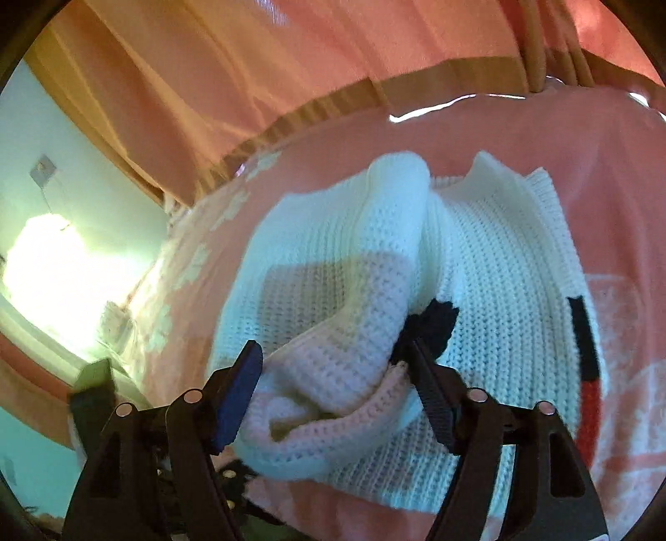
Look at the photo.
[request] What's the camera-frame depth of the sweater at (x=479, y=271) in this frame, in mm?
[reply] Somewhere near 138 mm.
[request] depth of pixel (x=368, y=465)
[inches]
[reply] 4.3 in or so.
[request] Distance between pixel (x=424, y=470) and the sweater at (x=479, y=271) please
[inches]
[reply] Just about 4.6 in.
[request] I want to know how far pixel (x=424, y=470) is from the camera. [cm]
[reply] It's 9.6 cm away.
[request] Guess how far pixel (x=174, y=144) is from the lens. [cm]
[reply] About 49.2 cm.
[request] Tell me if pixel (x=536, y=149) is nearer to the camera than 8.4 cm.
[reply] No.
